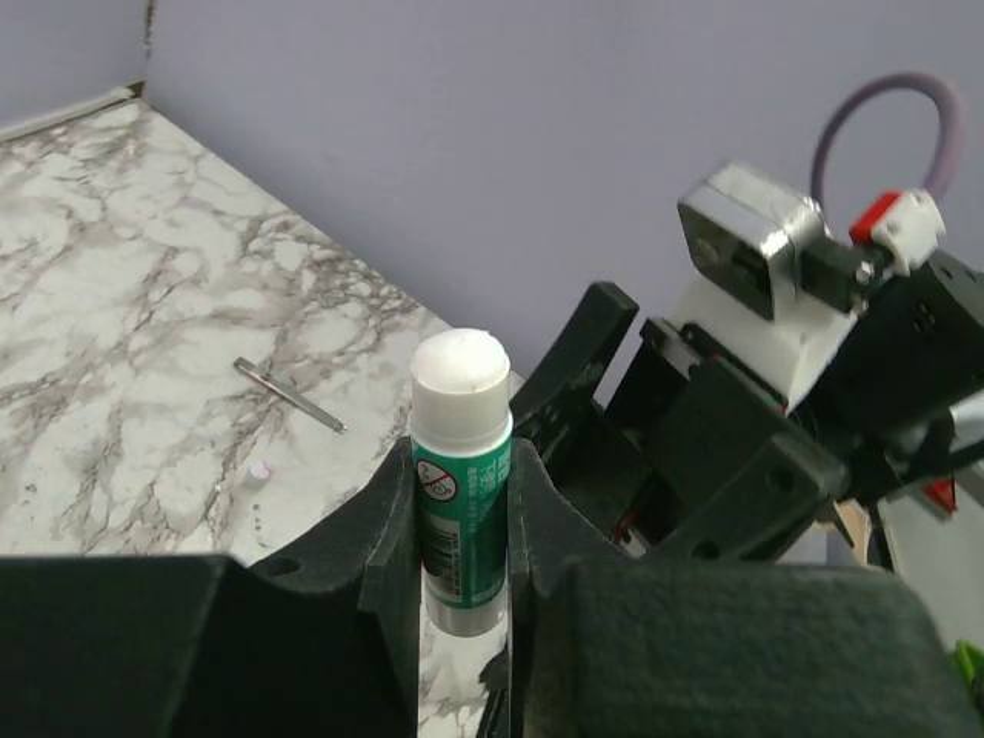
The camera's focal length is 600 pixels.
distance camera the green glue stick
10.3 cm

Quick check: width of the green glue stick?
1.6 cm

